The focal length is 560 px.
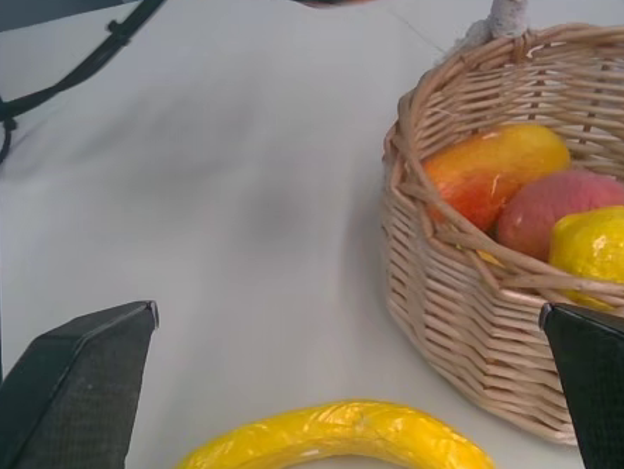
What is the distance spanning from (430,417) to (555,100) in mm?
208

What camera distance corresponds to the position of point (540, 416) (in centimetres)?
24.7

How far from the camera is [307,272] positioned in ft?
1.116

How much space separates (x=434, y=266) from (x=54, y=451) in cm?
19.5

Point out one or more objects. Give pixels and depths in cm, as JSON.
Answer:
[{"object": "orange fruit", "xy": [493, 171], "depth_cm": 31.0}]

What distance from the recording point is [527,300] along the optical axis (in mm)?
210

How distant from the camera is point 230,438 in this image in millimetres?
233

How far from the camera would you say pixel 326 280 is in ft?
1.096

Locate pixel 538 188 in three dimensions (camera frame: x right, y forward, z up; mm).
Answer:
(117, 289, 24)

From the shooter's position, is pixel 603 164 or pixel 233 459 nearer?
pixel 233 459

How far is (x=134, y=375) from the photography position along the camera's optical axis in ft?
0.291

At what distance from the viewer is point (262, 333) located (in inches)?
12.25

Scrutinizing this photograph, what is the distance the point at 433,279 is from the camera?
24.3cm

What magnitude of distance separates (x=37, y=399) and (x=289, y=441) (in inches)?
7.25

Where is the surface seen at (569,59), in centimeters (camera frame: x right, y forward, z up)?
(14.5, 31.8, 9.8)

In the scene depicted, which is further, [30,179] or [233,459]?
[30,179]

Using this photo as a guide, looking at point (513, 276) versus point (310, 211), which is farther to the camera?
point (310, 211)

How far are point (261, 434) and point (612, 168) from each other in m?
0.266
